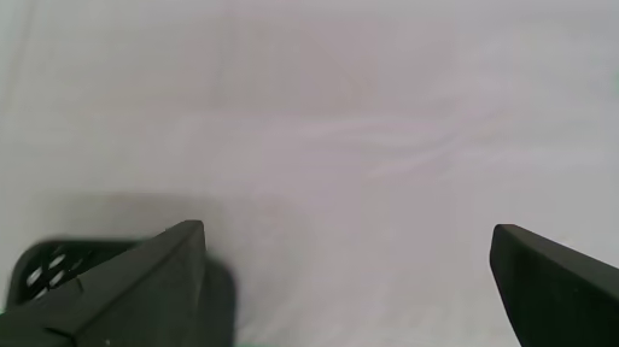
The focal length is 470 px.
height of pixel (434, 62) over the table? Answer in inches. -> 0.0 in
